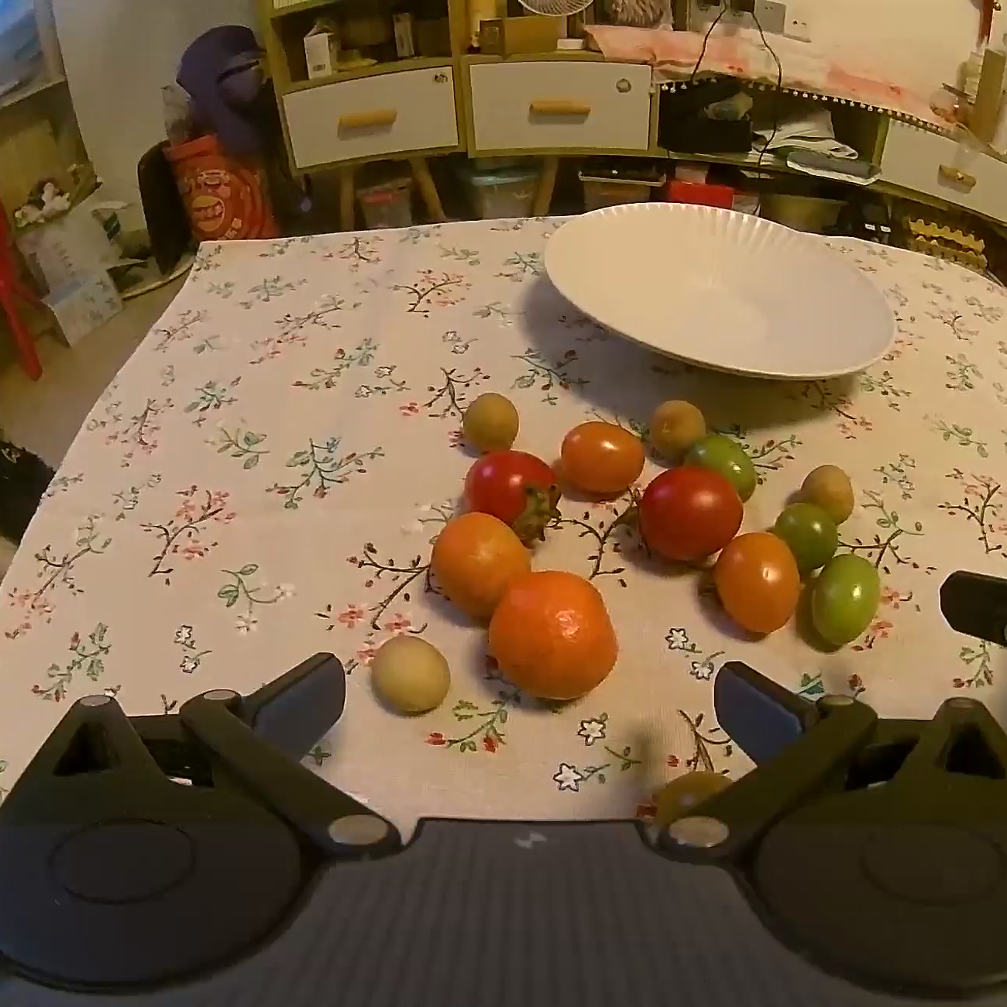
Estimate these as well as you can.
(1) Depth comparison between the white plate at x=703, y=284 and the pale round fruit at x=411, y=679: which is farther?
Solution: The white plate is deeper.
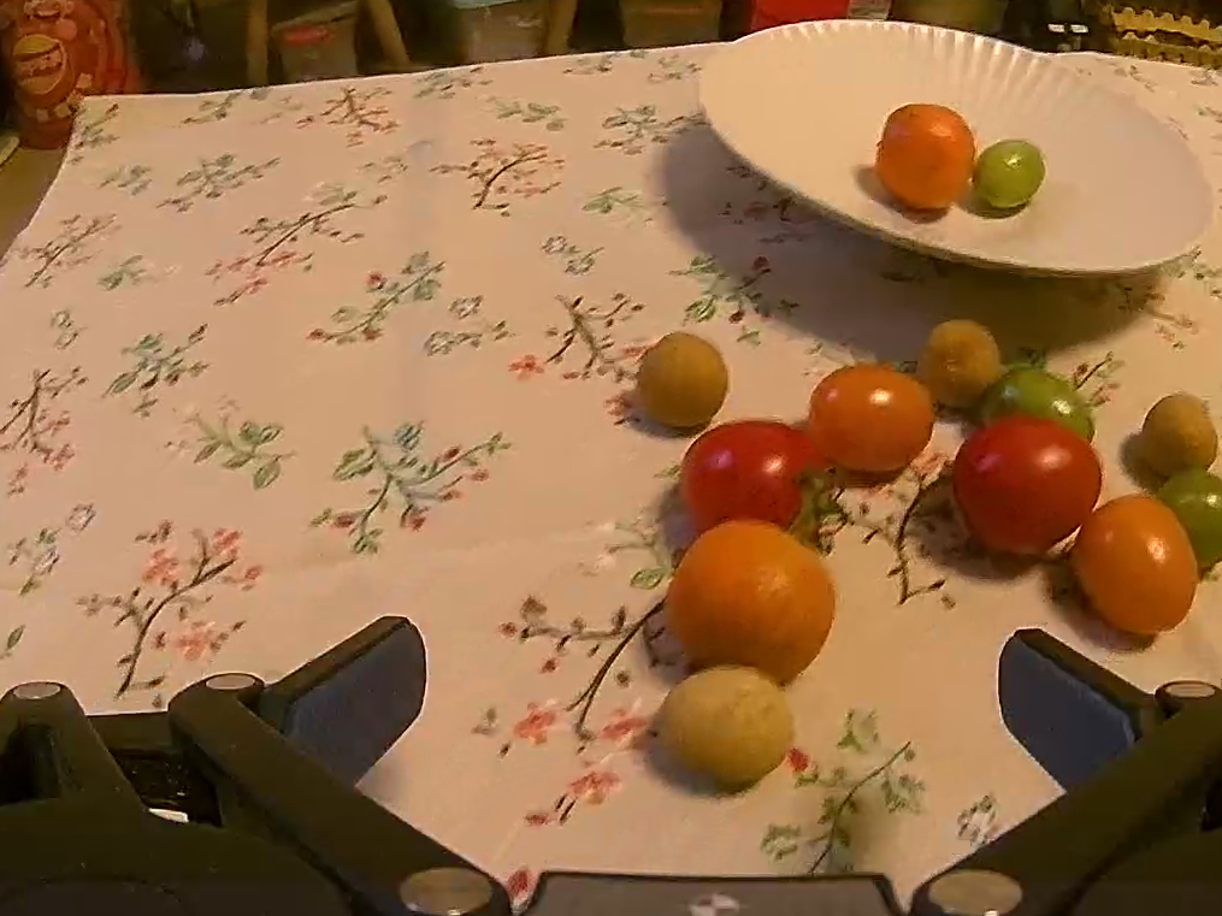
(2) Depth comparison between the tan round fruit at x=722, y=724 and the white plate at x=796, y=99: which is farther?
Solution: The white plate is deeper.
